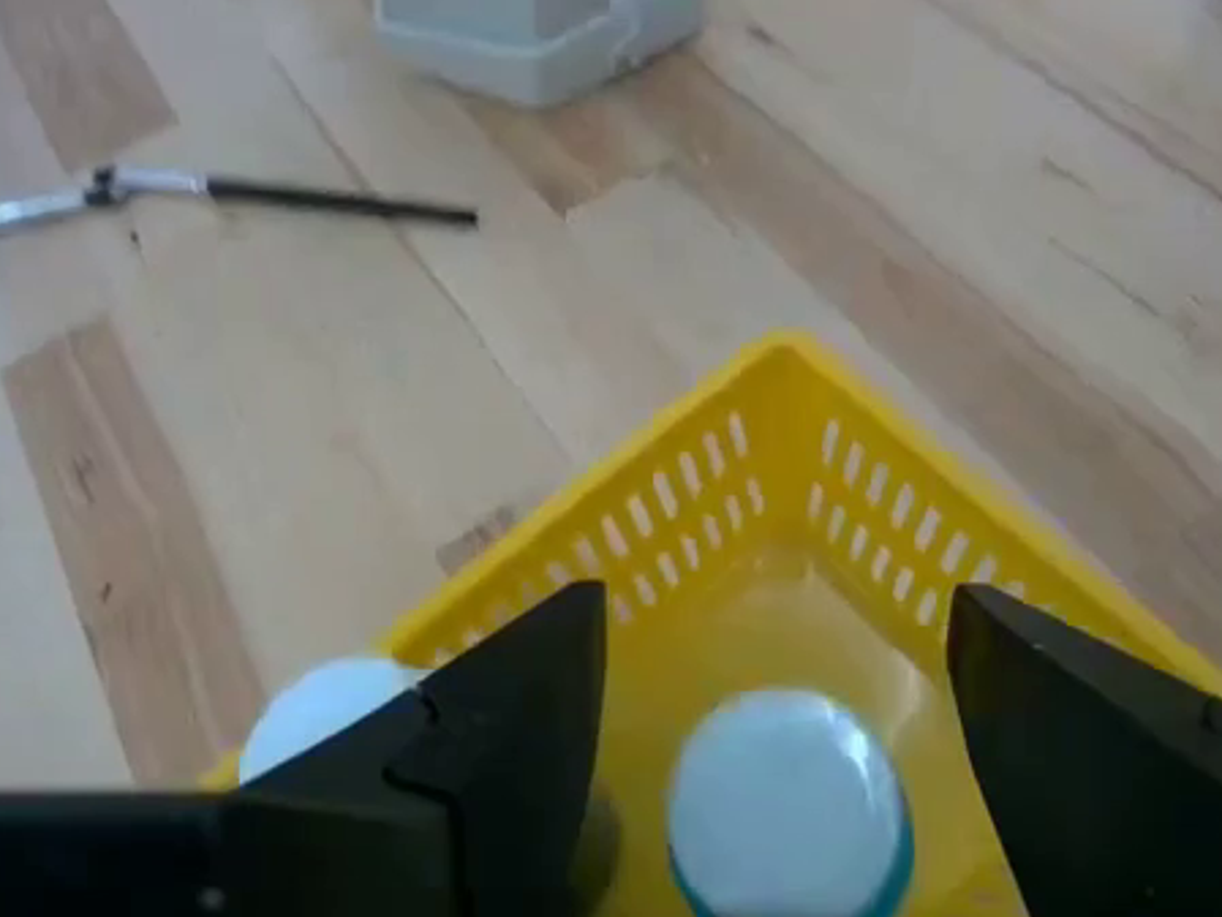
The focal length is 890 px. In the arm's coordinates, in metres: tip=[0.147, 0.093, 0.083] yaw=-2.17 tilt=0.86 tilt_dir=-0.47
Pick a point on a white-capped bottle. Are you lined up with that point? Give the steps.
White-capped bottle: pixel (777, 806)
Spot straight below the gripper: (809, 763)
Gap right in the image ~ -0.002 m
Gap up in the image ~ -0.022 m
Image right, in the arm's axes = (cos(yaw), sin(yaw)) = (cos(-2.17), sin(-2.17)) = (-0.564, -0.826)
Image up, in the arm's axes = (-sin(yaw), cos(yaw)) = (0.826, -0.564)
Move = gap right * image right + gap up * image up = -0.002 * (-0.564, -0.826) + (-0.022) * (0.826, -0.564) = (-0.017, 0.014) m
New position = tip + move = (0.147, 0.093) + (-0.017, 0.014) = (0.130, 0.107) m
Distance to move = sqrt((-0.017)**2 + 0.014**2) = 0.022 m
Lined up (within 0.02 m)? 0.022 >= 0.02, so no
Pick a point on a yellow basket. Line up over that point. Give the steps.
Yellow basket: pixel (725, 477)
Spot straight below the gripper: (809, 763)
Gap right in the image ~ -0.015 m
Gap up in the image ~ 0.056 m
Image right, in the arm's axes = (cos(yaw), sin(yaw)) = (cos(-2.17), sin(-2.17)) = (-0.564, -0.826)
Image up, in the arm's axes = (-sin(yaw), cos(yaw)) = (0.826, -0.564)
Move = gap right * image right + gap up * image up = -0.015 * (-0.564, -0.826) + 0.056 * (0.826, -0.564) = (0.055, -0.019) m
New position = tip + move = (0.147, 0.093) + (0.055, -0.019) = (0.202, 0.074) m
Distance to move = sqrt(0.055**2 + (-0.019)**2) = 0.058 m
Lined up before the move (within 0.02 m)? 0.058 >= 0.02, so no
